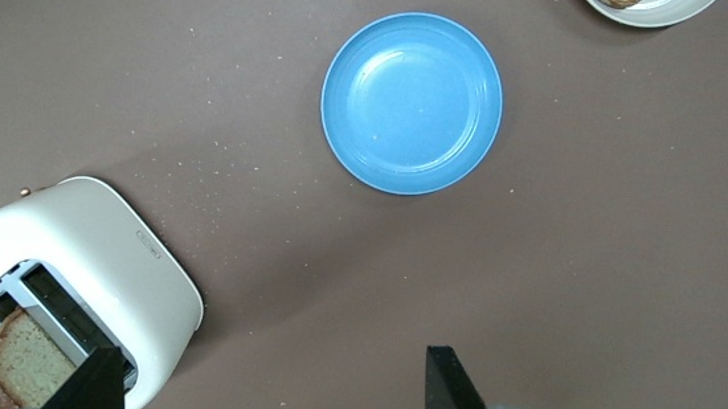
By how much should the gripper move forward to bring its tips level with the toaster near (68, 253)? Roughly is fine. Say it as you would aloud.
Twenty-eight centimetres

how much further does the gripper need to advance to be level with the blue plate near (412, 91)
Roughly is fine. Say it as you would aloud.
Forty-two centimetres

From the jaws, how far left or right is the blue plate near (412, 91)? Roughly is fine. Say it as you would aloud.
Twelve centimetres right

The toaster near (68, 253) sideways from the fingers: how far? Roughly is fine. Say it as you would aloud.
Twenty centimetres left

